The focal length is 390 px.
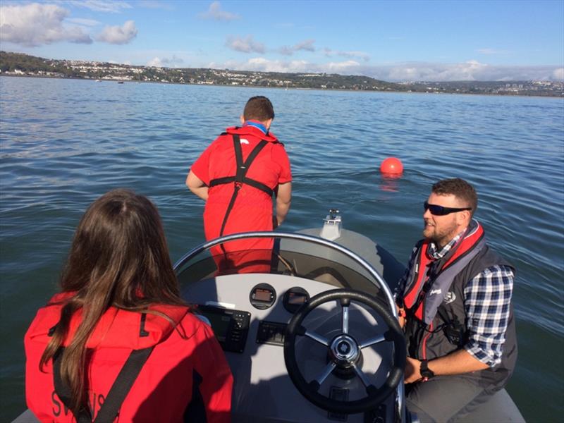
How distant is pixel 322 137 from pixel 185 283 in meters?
14.7

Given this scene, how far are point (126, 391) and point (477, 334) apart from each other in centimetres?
192

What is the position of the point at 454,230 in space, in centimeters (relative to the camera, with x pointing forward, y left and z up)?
(248, -109, -12)

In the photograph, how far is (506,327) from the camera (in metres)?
2.27

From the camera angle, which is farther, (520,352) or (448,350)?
(520,352)

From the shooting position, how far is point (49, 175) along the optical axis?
9.12 meters

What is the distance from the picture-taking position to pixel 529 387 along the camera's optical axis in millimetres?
3539

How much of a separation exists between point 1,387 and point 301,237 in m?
2.95

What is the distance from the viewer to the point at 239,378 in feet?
6.18

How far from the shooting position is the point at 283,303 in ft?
6.87

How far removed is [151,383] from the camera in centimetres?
119

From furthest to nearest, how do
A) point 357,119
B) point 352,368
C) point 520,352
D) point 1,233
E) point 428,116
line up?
1. point 428,116
2. point 357,119
3. point 1,233
4. point 520,352
5. point 352,368

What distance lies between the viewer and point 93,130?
52.4ft

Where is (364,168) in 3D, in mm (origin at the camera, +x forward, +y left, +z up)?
(11406, -2378, 1255)

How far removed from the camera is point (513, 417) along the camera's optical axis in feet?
7.48

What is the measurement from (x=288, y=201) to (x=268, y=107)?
2.68 ft

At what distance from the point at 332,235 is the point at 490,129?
23.0 metres

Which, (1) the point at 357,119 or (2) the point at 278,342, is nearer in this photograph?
(2) the point at 278,342

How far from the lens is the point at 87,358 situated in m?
1.19

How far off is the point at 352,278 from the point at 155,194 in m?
6.69

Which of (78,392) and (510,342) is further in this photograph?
(510,342)

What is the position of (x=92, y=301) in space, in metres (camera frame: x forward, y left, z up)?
(1.22, 0.58, -0.28)

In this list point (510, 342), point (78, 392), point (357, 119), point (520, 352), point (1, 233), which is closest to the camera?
point (78, 392)
